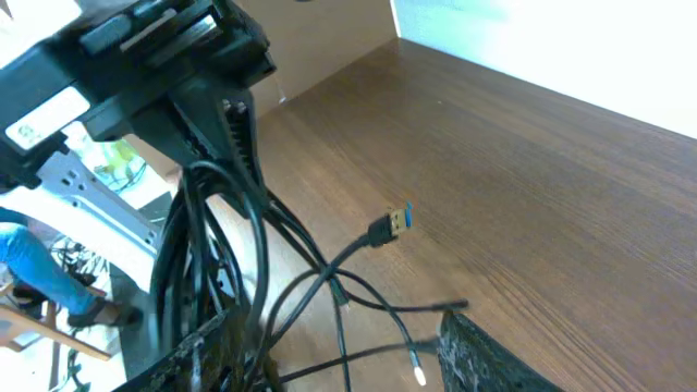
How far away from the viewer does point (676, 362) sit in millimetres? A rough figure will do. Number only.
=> 380
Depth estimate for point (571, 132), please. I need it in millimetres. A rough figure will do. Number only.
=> 638
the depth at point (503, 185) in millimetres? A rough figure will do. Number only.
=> 603
